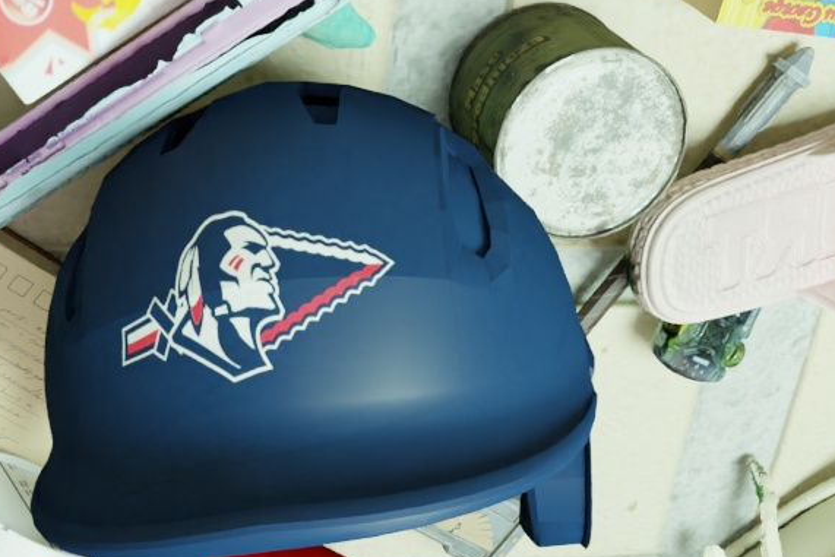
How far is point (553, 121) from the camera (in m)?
0.582
